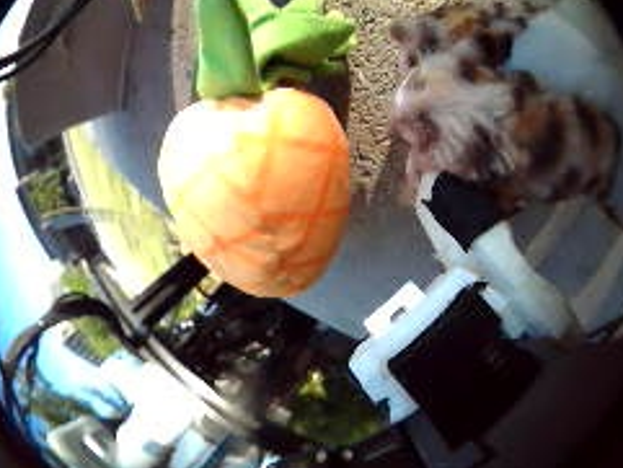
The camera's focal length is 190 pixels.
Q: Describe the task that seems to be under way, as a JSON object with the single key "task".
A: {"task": "picking up or moving plush toys with a robotic gripper"}
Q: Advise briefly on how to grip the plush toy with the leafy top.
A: Squeeze its soft body gently
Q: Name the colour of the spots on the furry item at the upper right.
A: Dark brown or black
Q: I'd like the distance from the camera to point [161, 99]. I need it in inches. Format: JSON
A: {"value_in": 5.4}
